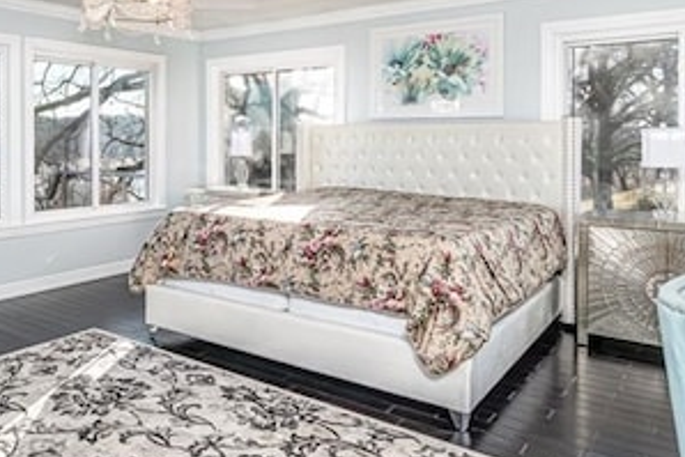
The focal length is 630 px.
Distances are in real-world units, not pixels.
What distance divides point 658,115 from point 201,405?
3.70 m

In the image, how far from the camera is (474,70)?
524 cm

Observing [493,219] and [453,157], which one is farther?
[453,157]

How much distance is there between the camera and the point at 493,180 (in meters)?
5.15

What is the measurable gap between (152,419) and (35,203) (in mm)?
2979

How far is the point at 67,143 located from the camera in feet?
17.7

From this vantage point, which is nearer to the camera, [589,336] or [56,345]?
[56,345]

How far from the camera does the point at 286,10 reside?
5.65 m

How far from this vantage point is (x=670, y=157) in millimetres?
4305

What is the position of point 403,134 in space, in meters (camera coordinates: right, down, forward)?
(0.47, -0.82, 5.47)

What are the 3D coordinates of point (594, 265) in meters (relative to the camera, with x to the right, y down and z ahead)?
(1.53, 0.20, 4.50)

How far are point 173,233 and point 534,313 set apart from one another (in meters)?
2.27

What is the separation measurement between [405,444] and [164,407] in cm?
114

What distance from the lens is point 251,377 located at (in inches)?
142

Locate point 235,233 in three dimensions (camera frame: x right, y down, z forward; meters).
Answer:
(-0.66, 0.02, 3.75)

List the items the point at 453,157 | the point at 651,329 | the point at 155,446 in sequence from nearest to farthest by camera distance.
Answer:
the point at 155,446, the point at 651,329, the point at 453,157

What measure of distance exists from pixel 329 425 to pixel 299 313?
2.30 ft

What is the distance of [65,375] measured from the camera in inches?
133

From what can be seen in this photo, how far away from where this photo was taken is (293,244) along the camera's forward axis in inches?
141

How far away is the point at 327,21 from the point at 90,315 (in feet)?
11.2

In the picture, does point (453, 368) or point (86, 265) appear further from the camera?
point (86, 265)

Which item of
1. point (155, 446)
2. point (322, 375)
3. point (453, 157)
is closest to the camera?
point (155, 446)

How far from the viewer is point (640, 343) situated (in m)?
4.55
